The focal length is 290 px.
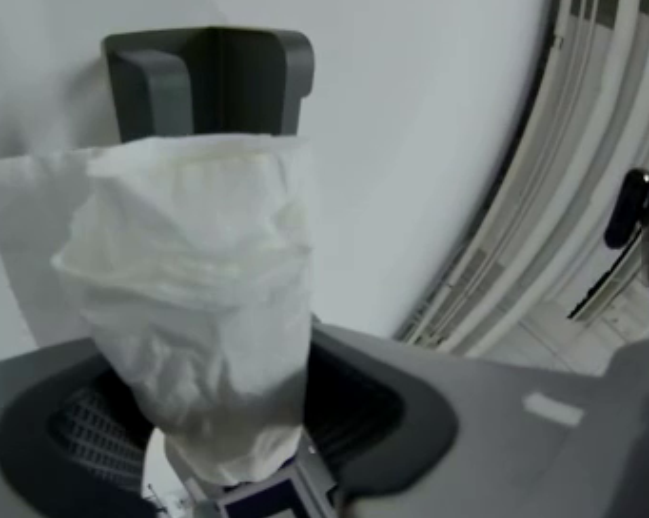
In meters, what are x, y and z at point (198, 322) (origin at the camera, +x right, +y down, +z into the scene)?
(-0.025, 0.014, 0.056)

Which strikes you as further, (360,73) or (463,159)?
(463,159)

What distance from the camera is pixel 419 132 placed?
0.460 meters

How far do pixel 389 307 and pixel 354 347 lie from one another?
3.928 ft

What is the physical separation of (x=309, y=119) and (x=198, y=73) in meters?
0.132

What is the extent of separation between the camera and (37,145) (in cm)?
11.2

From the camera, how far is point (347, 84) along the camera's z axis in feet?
0.908

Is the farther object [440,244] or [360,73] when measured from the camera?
[440,244]

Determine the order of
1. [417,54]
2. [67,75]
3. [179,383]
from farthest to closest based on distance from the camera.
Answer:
1. [417,54]
2. [67,75]
3. [179,383]

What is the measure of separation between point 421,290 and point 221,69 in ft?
5.048

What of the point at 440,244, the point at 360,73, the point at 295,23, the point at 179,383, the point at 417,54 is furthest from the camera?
the point at 440,244

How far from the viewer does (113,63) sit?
0.370ft

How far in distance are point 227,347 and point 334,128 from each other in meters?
0.296

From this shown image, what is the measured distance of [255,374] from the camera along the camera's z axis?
0.227 feet

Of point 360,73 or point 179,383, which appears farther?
point 360,73

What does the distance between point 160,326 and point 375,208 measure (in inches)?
19.21

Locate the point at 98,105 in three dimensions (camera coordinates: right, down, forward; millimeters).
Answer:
(-142, -97, 127)

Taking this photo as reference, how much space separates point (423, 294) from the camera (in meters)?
1.723

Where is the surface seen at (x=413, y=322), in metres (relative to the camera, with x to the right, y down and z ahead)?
(0.609, 0.434, 2.073)

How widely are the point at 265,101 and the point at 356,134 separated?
21.9cm

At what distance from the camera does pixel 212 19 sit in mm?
143

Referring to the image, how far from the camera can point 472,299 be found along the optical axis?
1.728 meters

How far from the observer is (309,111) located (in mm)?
263
